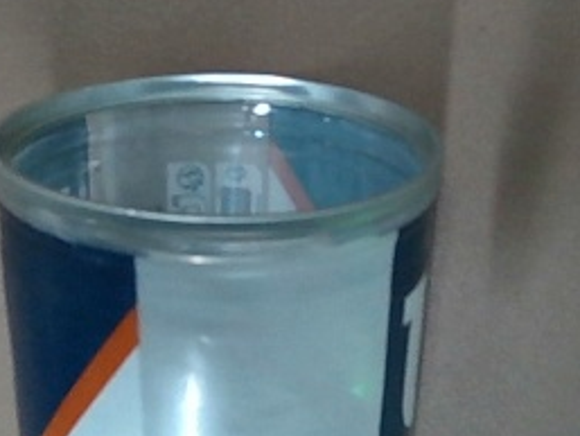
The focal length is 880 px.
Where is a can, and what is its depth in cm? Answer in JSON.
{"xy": [217, 233], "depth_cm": 11.1}
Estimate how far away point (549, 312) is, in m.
0.19
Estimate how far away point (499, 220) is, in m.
0.18
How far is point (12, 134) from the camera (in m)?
0.15
